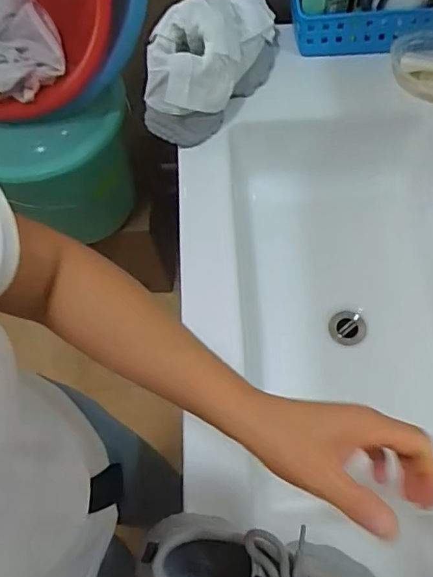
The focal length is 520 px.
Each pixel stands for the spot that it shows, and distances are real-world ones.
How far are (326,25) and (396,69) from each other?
12.6 centimetres

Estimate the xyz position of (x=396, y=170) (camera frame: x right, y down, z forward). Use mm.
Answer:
(300, -191, 848)

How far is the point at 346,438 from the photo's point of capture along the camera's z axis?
0.31m

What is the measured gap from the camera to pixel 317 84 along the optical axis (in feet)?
2.84

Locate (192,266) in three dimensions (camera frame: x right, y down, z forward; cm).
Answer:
(-3.9, -3.7, 102.6)

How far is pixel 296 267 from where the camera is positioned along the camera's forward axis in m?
1.00

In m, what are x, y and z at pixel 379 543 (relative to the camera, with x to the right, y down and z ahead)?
(0.188, 0.295, 0.556)

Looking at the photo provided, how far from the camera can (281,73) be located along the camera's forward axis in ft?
2.86

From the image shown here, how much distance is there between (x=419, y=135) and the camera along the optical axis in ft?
2.65

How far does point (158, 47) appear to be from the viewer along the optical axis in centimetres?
70.6

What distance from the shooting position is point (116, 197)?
1402mm

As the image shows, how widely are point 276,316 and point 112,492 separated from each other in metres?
0.62

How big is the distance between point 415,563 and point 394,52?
2.501ft

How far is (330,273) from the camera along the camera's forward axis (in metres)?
0.99

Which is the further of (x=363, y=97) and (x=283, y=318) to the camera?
(x=283, y=318)

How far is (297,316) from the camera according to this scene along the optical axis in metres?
1.03

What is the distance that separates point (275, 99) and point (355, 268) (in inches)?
12.95

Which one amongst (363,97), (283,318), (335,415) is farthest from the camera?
(283,318)

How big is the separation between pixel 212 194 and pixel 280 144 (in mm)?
149

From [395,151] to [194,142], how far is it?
321 mm

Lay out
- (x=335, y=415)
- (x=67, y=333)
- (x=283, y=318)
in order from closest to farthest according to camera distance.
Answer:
(x=335, y=415) < (x=67, y=333) < (x=283, y=318)
